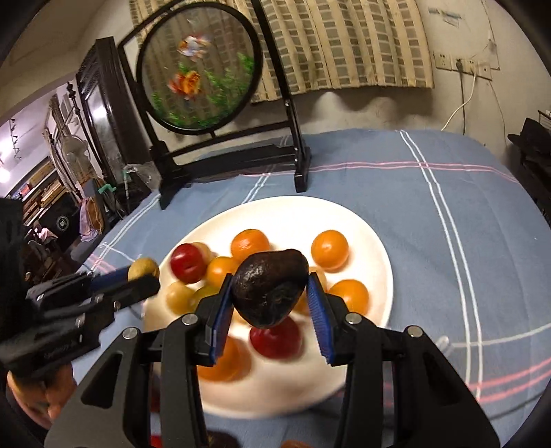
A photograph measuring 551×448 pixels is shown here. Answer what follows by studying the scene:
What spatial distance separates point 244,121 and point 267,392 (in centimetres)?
114.1

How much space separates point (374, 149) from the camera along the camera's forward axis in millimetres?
364

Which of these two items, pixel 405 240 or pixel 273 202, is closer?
pixel 405 240

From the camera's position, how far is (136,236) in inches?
15.19

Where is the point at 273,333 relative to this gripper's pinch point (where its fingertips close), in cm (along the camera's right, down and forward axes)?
(0.0, 3.8, 0.5)

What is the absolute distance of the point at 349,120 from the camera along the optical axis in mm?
856

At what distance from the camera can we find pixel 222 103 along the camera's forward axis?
0.350 metres

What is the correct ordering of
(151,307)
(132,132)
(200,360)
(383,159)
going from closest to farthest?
(200,360)
(151,307)
(383,159)
(132,132)

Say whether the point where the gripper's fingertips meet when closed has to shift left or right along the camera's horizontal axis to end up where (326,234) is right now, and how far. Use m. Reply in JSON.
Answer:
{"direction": "right", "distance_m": 0.049}

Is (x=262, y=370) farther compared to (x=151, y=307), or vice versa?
(x=151, y=307)

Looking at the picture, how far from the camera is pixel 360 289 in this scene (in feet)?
0.474

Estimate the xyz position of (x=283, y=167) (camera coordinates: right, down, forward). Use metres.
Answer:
(0.022, -0.122, 0.438)

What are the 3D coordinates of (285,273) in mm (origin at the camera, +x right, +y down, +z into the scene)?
(6, 24, 105)

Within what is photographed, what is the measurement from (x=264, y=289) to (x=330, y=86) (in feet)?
3.065

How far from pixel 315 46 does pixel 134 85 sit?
73.9 centimetres

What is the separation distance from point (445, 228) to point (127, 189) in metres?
1.802

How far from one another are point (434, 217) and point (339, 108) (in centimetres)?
83.2

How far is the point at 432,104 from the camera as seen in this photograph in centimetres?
62.2

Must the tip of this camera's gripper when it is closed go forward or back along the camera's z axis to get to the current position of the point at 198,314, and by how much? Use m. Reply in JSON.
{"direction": "back", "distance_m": 0.048}

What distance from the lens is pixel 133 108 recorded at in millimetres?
1150

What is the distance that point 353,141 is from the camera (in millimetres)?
420

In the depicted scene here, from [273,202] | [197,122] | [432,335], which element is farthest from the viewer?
[197,122]

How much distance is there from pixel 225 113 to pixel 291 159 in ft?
0.517

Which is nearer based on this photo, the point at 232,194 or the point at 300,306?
the point at 300,306

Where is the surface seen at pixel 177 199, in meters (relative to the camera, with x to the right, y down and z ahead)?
(-0.225, -0.061, 0.461)

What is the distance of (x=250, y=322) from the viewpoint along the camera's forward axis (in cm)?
10.9

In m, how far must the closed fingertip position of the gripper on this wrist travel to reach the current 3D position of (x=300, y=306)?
0.053
